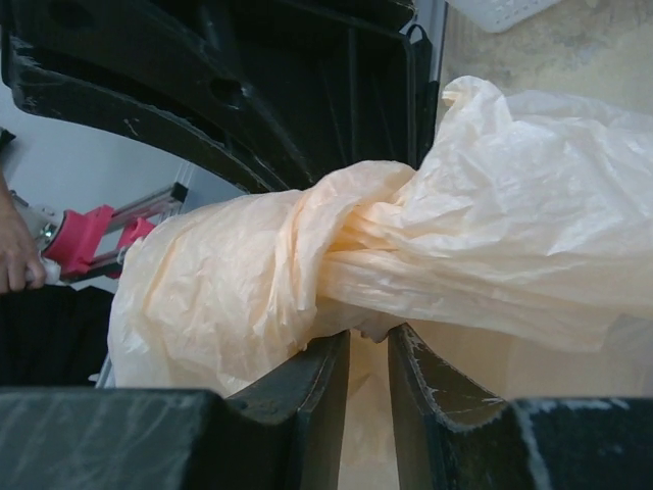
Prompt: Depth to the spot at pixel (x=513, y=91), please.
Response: 40.0 centimeters

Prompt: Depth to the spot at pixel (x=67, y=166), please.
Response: 228.0 centimeters

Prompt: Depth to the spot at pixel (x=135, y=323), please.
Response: 13.0 centimeters

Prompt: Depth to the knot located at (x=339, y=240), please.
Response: 11.2 centimeters

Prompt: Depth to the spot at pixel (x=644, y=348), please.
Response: 24.5 centimeters

